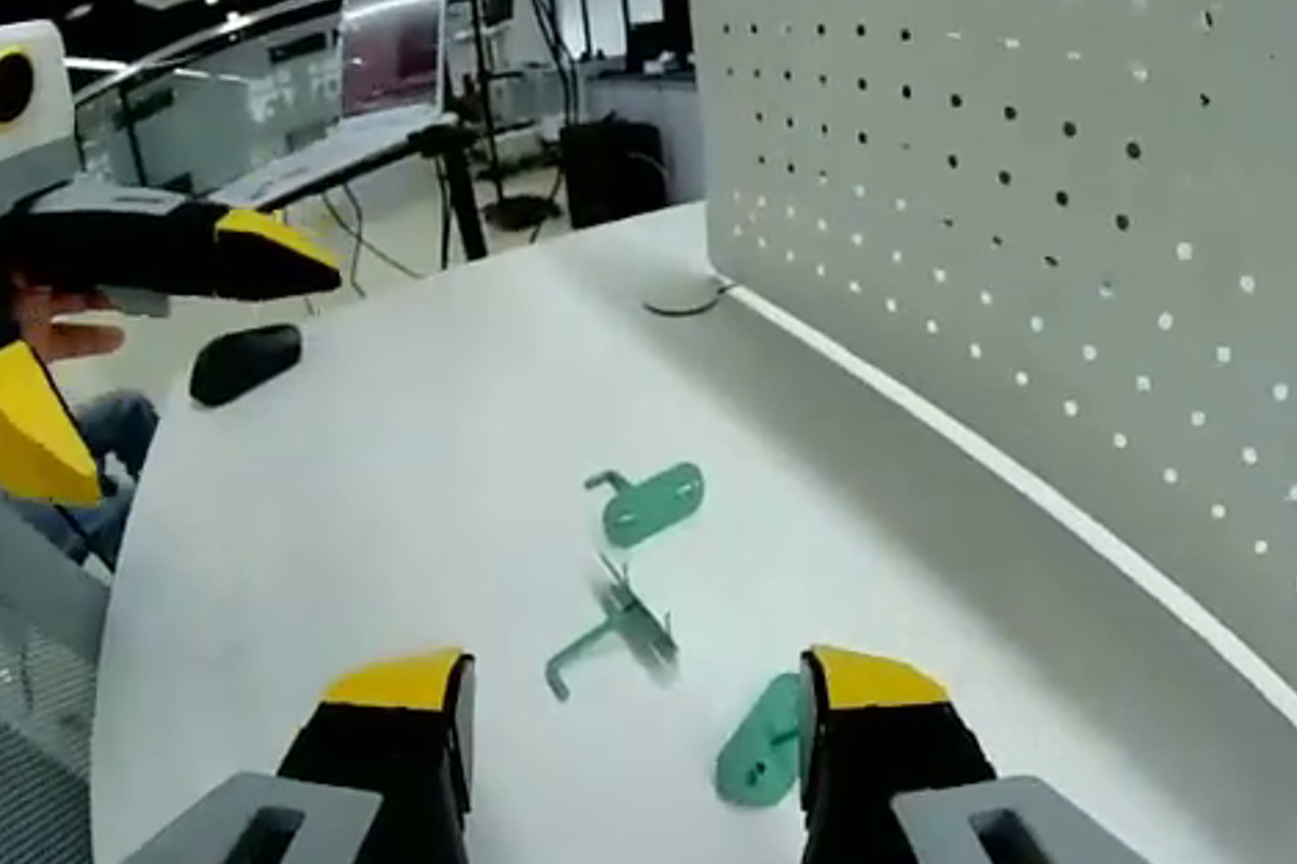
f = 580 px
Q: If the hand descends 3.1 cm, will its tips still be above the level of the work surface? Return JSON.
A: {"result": true}
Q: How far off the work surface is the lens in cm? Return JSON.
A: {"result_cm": 17}
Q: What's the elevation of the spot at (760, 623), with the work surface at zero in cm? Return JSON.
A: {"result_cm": 0}
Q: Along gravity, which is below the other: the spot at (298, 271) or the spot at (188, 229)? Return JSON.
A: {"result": "spot at (298, 271)"}
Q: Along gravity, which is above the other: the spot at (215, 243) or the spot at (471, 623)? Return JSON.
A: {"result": "spot at (215, 243)"}
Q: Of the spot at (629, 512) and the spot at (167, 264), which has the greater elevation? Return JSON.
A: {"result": "spot at (167, 264)"}
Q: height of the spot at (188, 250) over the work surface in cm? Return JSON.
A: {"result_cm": 15}
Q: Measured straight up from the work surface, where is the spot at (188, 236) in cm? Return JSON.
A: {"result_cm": 15}
